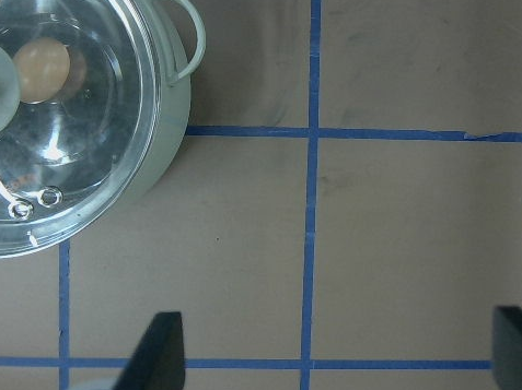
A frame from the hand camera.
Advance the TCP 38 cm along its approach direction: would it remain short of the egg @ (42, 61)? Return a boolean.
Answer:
False
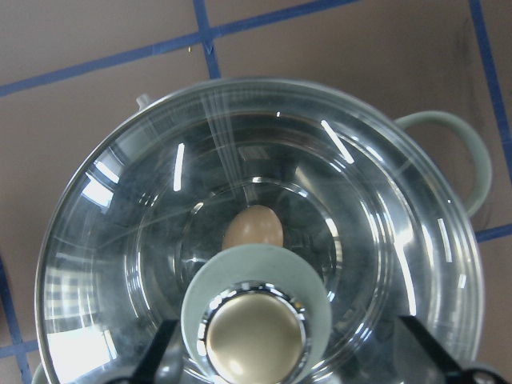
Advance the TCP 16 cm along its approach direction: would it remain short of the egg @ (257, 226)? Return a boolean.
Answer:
False
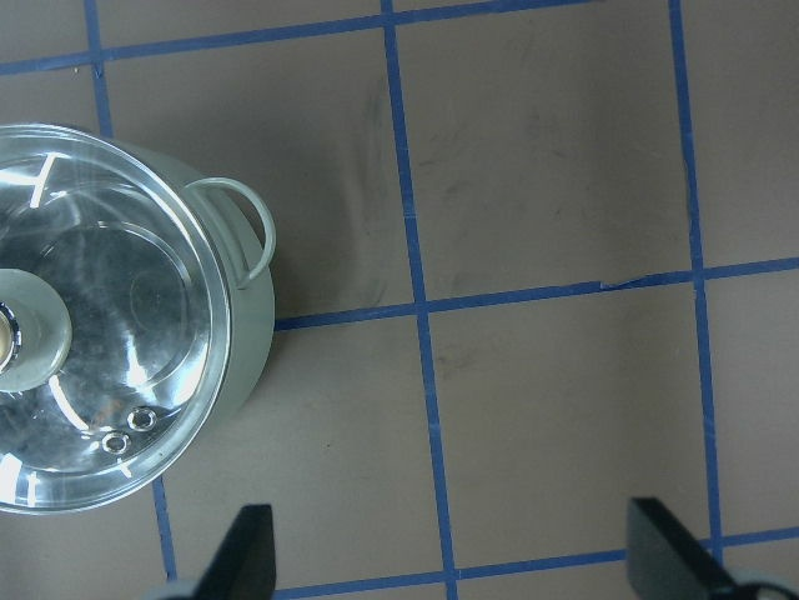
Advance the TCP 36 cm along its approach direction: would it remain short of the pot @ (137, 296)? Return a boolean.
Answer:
False
